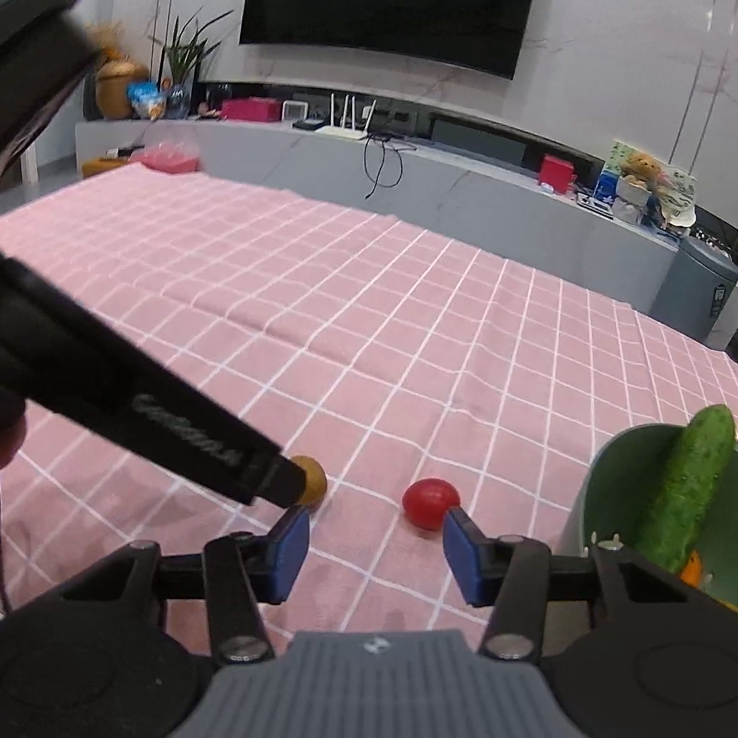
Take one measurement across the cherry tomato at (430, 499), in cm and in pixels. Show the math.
Real size ~ 2.8 cm
Edges: (412, 522), (446, 481)
Size in pixels = sqrt((446 - 412)**2 + (522 - 481)**2) = 53 px
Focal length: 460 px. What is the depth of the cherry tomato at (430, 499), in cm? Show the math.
Distance = focal length * real size / size in pixels = 460 * 2.8 / 53 = 24.3 cm
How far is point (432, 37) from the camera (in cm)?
130.0
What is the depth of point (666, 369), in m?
0.431
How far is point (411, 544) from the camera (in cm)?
23.3
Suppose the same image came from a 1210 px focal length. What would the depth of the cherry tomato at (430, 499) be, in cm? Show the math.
Distance = focal length * real size / size in pixels = 1210 * 2.8 / 53 = 63.9 cm
